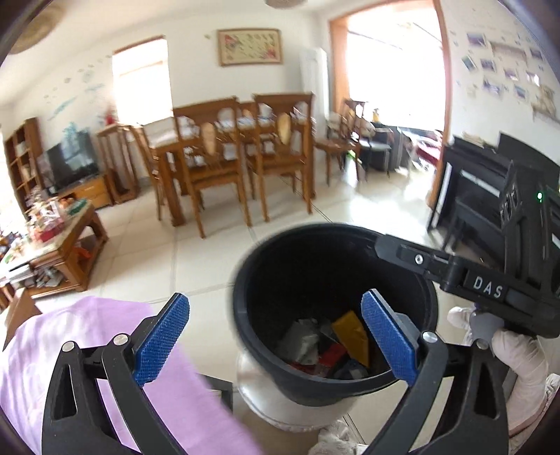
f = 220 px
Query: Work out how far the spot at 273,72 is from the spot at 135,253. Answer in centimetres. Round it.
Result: approx 315cm
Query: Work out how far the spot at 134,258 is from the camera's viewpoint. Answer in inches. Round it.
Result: Somewhere near 57in.
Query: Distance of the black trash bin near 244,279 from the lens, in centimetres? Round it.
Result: It's roughly 27cm from the lens.
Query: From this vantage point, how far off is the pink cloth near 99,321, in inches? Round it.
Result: Looks like 8in.
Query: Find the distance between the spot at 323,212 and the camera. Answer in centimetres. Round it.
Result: 189cm or so.
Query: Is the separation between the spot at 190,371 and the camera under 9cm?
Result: nope
